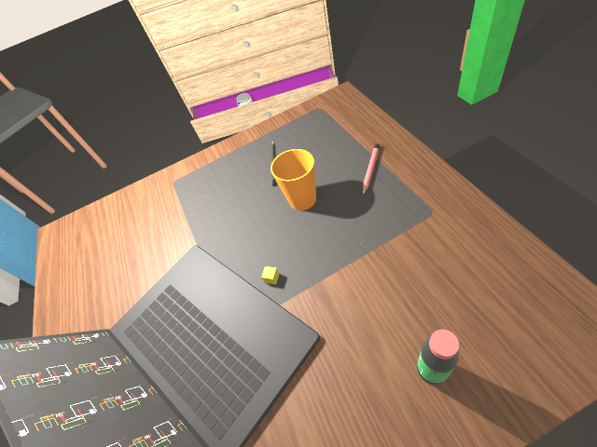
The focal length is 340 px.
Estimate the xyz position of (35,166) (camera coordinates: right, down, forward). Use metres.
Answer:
(-1.724, -0.377, 2.233)

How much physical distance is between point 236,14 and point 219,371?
1644 millimetres

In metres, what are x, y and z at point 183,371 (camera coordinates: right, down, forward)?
(-0.183, 0.235, 0.542)

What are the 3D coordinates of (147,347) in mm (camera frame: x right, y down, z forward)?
(-256, 212, 578)

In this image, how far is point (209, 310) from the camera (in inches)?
23.48

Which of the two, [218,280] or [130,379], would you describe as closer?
[130,379]

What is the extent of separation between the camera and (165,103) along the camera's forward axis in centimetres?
235.8

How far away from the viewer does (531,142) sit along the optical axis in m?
1.51

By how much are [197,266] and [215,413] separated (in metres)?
0.26

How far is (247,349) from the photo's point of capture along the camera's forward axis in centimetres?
54.2

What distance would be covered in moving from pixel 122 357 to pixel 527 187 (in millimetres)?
1516

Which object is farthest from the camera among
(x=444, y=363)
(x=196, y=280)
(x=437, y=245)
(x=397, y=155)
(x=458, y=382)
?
(x=397, y=155)

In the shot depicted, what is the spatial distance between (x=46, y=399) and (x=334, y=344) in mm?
387

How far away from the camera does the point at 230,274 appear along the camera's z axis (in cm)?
63.1

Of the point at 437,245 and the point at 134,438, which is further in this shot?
the point at 437,245

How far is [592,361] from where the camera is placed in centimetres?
45.0

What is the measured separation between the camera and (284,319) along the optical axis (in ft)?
1.83

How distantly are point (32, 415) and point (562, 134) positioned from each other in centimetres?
194.5

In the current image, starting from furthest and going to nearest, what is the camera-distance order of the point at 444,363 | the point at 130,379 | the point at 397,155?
the point at 397,155 > the point at 130,379 > the point at 444,363

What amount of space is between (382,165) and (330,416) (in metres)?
0.49

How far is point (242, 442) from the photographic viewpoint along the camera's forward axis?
46.8cm

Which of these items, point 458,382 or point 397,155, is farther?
point 397,155

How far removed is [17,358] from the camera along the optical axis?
18.21 inches
